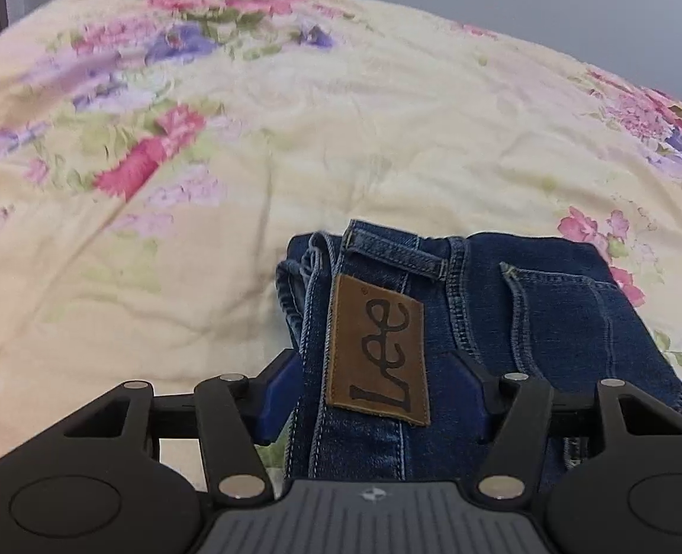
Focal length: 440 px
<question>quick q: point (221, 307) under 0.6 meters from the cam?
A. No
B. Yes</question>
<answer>B</answer>
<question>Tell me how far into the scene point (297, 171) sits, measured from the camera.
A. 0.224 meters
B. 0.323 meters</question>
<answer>B</answer>
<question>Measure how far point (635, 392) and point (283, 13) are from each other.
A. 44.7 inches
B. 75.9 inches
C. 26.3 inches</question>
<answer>C</answer>
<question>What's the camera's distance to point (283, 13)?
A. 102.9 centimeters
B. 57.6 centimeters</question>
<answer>B</answer>
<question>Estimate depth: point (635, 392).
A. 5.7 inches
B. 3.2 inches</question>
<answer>B</answer>
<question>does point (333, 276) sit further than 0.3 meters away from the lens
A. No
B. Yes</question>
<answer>A</answer>
